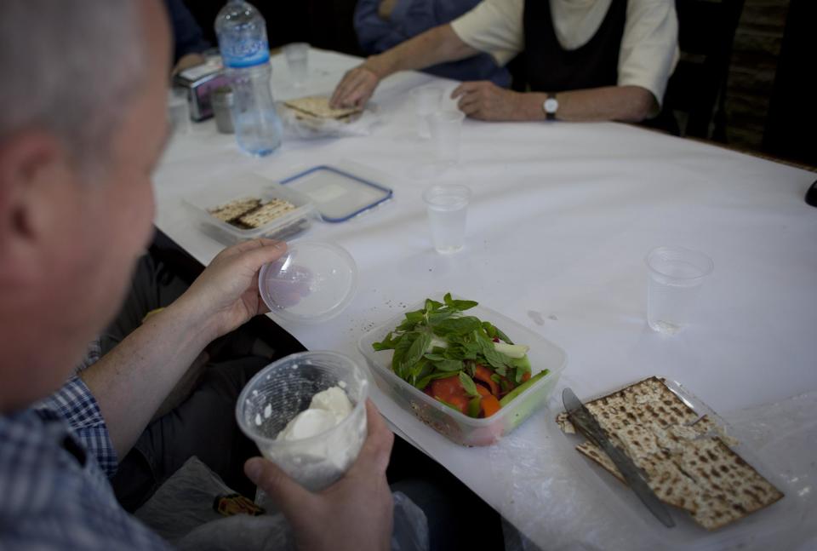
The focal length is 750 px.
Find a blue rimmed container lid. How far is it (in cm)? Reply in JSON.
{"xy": [337, 192], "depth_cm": 109.6}
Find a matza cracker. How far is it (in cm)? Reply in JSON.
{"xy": [677, 454], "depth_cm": 63.2}
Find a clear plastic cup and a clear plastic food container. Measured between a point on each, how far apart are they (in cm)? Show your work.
Clear plastic cup: at (295, 398), depth ≈ 67.4 cm
Clear plastic food container: at (451, 416), depth ≈ 64.6 cm
Difference in the image plane ≈ 13.9 cm
Depth difference = 67.4 − 64.6 = 2.8 cm
Distance = √(difference in the image plane² + depth difference²) = √(13.9² + 2.8²) = 14.2 cm
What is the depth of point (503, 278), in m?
0.871
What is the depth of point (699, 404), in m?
0.669
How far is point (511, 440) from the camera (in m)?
0.665
